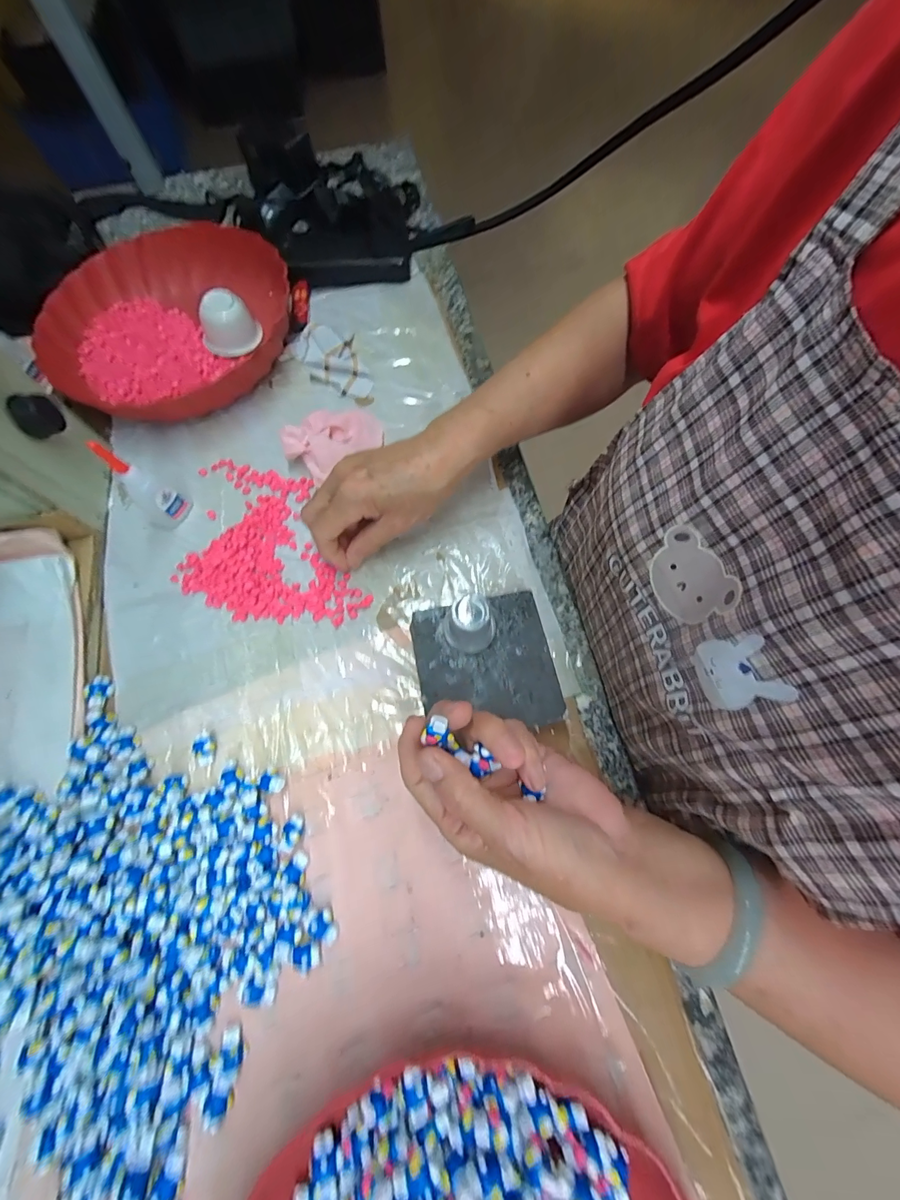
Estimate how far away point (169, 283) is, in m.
0.389
